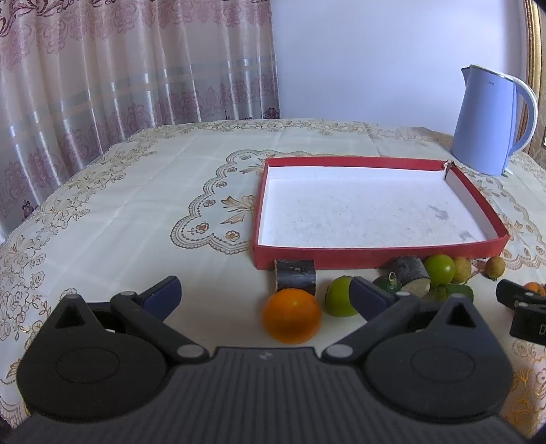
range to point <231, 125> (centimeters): 62.8
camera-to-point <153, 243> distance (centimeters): 28.7
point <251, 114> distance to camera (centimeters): 126.8
